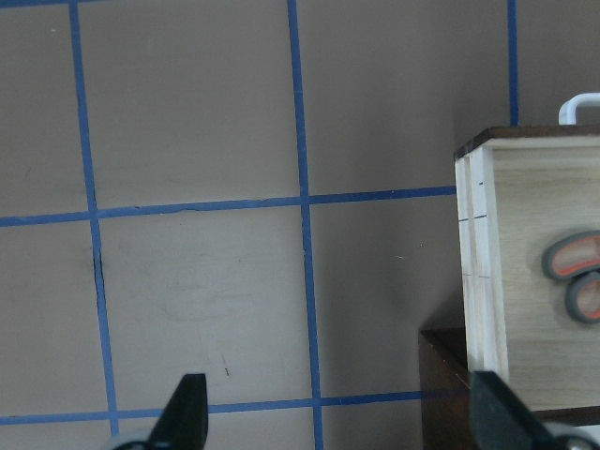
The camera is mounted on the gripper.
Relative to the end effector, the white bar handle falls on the right.
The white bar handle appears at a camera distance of 0.36 meters.
